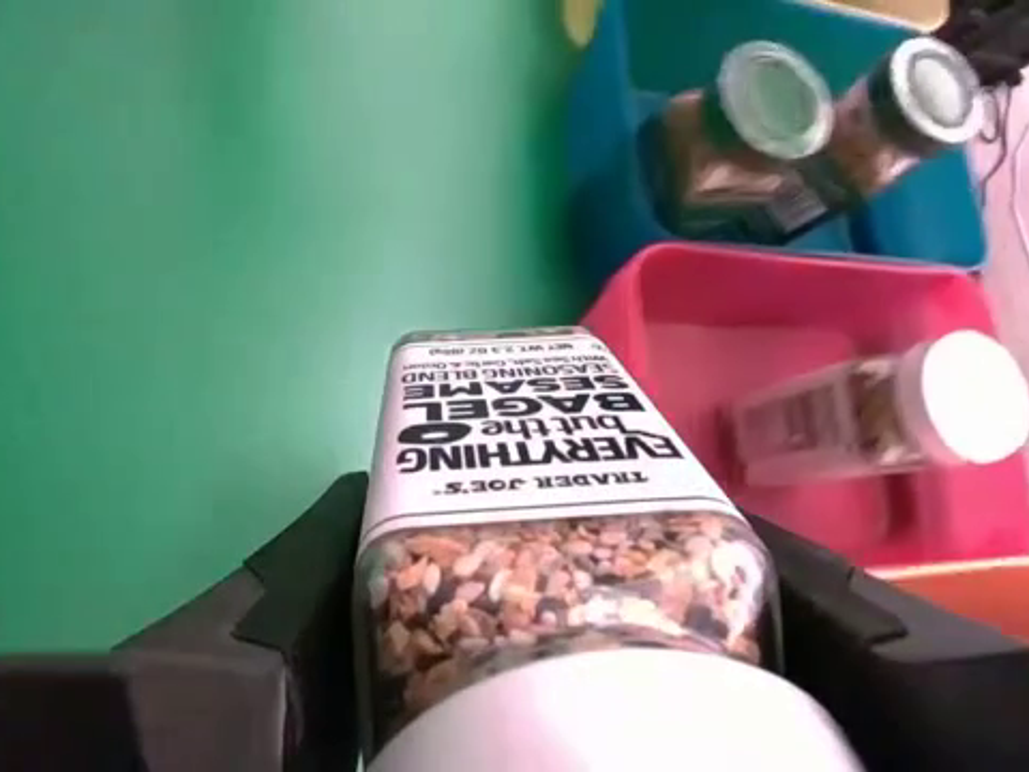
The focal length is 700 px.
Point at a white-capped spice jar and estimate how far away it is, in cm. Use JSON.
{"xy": [892, 414], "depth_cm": 24.5}
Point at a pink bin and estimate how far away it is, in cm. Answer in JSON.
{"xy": [721, 320], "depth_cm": 33.2}
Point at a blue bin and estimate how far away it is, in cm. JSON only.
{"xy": [663, 39], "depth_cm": 32.3}
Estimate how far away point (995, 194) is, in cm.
178.9
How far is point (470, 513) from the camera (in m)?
0.075
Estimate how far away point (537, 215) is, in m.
0.324
